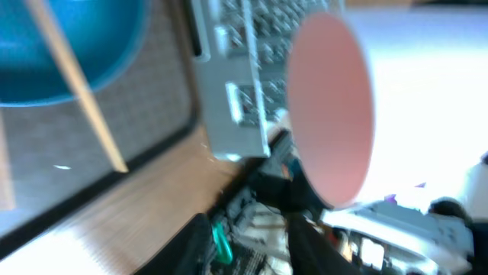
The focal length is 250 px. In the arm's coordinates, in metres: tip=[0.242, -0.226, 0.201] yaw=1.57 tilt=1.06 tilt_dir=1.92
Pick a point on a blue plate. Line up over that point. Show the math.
Blue plate: at (102, 25)
Where the gripper would land: (28, 156)
Gap right in the picture ≈ 0.058 m
Gap up in the picture ≈ 0.113 m
Picture right, in the arm's axes = (cos(yaw), sin(yaw)) = (cos(1.57), sin(1.57)) = (0.001, 1.000)
Picture up, in the arm's axes = (-sin(yaw), cos(yaw)) = (-1.000, 0.001)
Move = gap right × picture right + gap up × picture up = 0.058 × (0.001, 1.000) + 0.113 × (-1.000, 0.001) = (-0.113, 0.058) m
New position = tip + move = (0.242, -0.226) + (-0.113, 0.058) = (0.129, -0.168) m
Distance to move = √((-0.113)² + 0.058²) = 0.127 m
Lined up before the move (within 0.02 m)? 0.127 ≥ 0.02, so no
